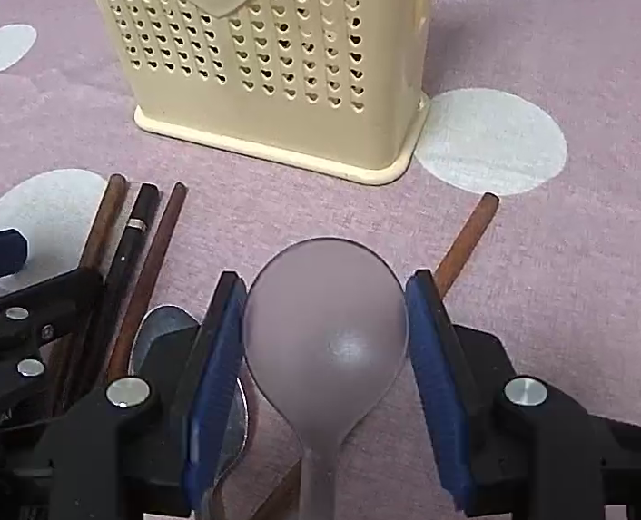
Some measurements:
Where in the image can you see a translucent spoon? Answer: 325,331
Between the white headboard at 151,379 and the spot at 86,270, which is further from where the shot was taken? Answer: No white headboard in this image
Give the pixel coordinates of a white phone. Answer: No white phone visible
